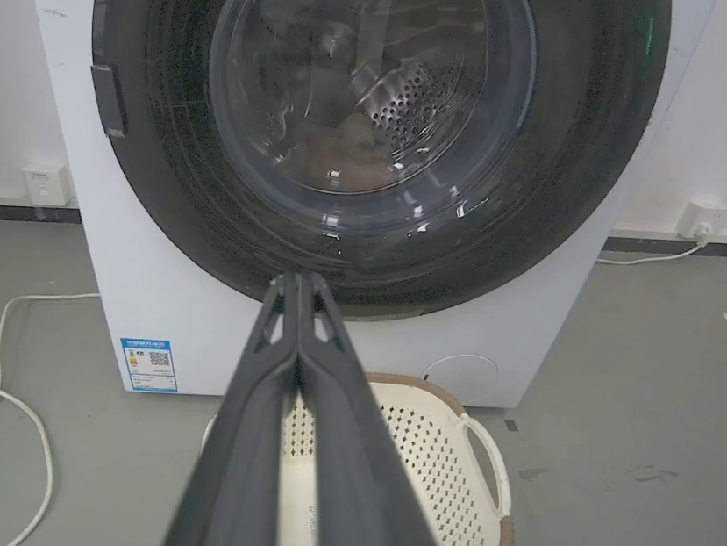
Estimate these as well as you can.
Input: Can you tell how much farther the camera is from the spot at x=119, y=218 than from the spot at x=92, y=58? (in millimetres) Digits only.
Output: 115
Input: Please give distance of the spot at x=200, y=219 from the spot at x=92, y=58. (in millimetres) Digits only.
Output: 177
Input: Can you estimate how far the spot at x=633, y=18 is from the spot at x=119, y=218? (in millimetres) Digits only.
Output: 526
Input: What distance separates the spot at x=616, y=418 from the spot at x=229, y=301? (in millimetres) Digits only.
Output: 673
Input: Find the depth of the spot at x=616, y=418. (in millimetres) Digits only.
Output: 778
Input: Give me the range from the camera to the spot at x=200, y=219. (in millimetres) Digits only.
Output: 437
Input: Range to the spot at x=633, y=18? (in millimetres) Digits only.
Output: 362
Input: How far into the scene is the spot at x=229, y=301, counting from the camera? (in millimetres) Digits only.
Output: 541
